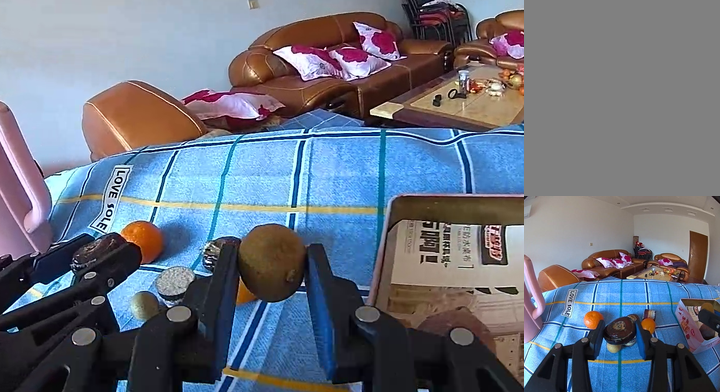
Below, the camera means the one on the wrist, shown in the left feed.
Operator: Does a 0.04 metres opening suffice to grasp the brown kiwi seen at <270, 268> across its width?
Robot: yes
